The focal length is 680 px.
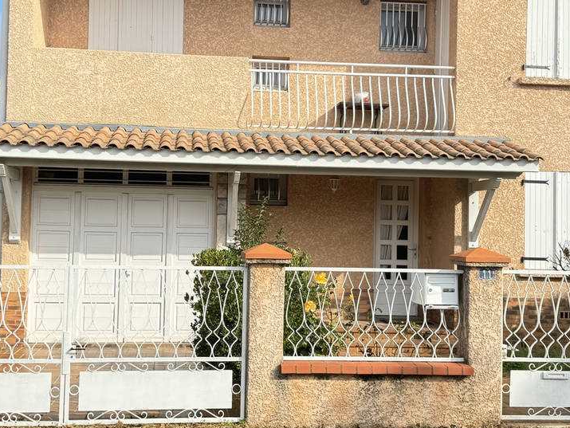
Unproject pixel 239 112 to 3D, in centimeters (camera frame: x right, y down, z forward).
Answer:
(-68, -150, 1008)

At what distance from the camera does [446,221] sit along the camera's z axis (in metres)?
10.4

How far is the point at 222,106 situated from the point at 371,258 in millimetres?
3464

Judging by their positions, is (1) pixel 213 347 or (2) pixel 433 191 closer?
(1) pixel 213 347

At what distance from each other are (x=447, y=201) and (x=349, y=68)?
2753 mm

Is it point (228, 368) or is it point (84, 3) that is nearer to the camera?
point (228, 368)

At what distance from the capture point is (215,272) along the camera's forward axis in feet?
20.7

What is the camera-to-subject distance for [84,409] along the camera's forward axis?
5834 mm

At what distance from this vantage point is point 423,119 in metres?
11.4

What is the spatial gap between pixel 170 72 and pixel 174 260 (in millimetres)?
2772

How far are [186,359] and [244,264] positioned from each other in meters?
0.98

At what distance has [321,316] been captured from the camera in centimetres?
632

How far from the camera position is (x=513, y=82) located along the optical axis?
10660 mm

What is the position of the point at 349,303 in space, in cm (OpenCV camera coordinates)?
(80, 111, 858)

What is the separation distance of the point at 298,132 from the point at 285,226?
1.56m

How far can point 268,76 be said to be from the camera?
1117 cm

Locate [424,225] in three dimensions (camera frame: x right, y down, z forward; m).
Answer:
(2.29, 0.18, 11.30)

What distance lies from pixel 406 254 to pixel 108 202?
4911 millimetres

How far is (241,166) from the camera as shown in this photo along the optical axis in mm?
8860

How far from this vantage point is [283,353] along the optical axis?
20.4 feet

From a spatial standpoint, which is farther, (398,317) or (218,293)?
(398,317)
